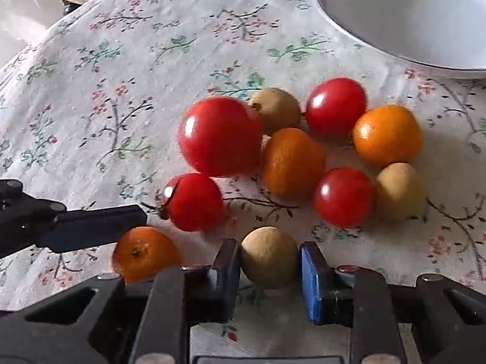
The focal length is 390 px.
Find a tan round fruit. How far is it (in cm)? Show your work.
Pixel: (270, 257)
Endpoints: (269, 226), (269, 290)
Size in pixels = 290 - 226 = 64 px
Real size: about 2.3 cm
Distance from the camera = focal length * real size / size in pixels = 390 * 2.3 / 64 = 14.0 cm
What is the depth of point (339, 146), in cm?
20.5
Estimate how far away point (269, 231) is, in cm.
13.7
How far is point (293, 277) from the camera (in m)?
0.135
